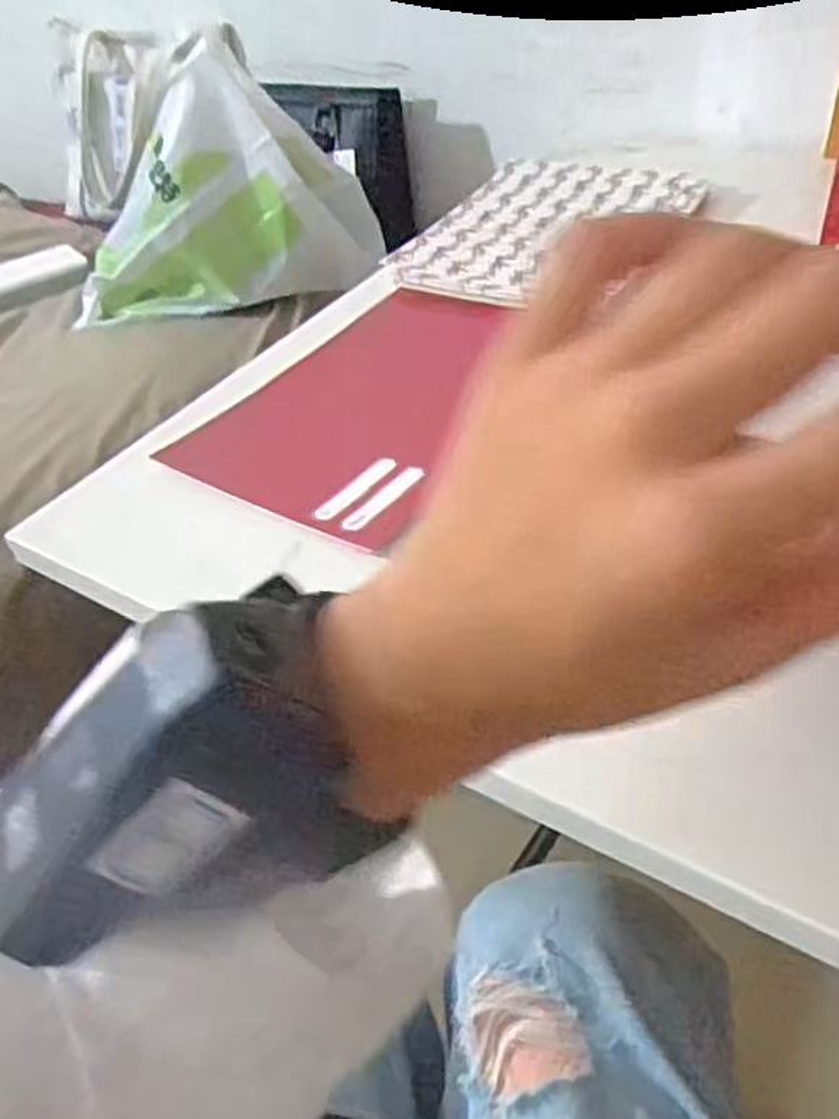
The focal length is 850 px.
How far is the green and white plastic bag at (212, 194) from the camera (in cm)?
86.2
